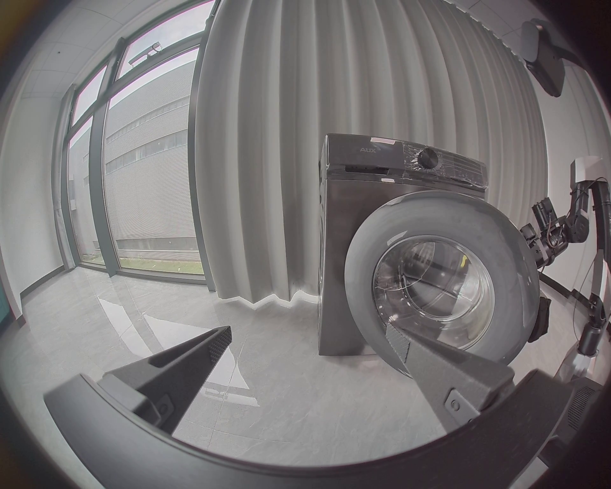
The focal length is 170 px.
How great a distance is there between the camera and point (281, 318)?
0.903 m

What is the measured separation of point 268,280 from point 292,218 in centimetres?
43.0

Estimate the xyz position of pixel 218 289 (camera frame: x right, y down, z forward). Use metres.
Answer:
(-0.568, 0.294, 0.986)

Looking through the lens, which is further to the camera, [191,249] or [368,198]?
[191,249]

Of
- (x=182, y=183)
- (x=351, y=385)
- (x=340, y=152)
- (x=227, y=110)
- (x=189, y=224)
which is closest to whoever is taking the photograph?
(x=340, y=152)

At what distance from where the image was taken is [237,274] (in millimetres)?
982

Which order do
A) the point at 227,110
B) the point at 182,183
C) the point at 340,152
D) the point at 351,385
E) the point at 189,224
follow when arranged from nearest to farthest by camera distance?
1. the point at 340,152
2. the point at 351,385
3. the point at 227,110
4. the point at 182,183
5. the point at 189,224

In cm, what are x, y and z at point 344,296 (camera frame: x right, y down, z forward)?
(13.2, 17.2, 52.8)

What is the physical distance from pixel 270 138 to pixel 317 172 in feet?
0.980

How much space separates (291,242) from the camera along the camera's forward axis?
0.915 meters

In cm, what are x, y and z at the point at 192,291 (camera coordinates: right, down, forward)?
(-87.8, 36.4, 111.4)

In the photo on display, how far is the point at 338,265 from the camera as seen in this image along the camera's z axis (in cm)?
49.6

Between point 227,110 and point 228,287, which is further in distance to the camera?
point 228,287

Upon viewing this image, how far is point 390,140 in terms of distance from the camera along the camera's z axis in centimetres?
37.6

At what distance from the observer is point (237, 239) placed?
88.2 cm

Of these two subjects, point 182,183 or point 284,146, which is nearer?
point 284,146

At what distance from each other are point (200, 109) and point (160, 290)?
1.344m

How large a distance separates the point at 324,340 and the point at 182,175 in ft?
4.493

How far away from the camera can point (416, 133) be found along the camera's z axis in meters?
0.719

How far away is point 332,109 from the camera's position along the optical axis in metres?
0.701

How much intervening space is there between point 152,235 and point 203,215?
92.8cm

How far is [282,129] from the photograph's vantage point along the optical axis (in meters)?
0.698

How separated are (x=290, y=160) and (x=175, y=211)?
1012 millimetres
